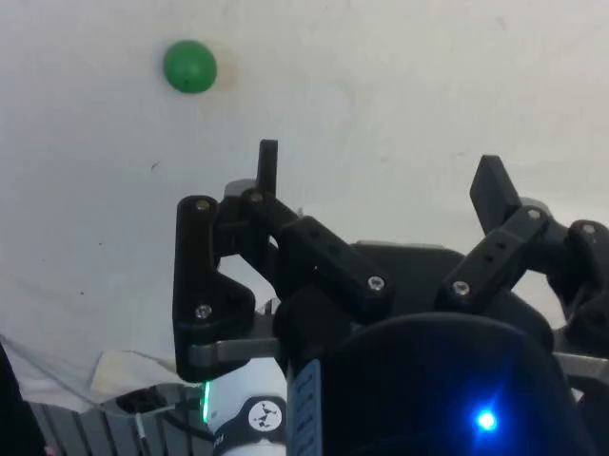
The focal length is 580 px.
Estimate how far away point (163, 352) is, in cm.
76.0
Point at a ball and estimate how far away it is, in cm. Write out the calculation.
Pixel: (189, 66)
Endpoints: (163, 66), (217, 66)
Size in the image = 217 − 163 = 54 px
Physical size ≈ 4.4 cm
Depth = focal length × physical size / size in the image = 580 × 4.4 / 54 = 47.3 cm
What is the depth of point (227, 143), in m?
0.561
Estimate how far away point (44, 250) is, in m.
0.647
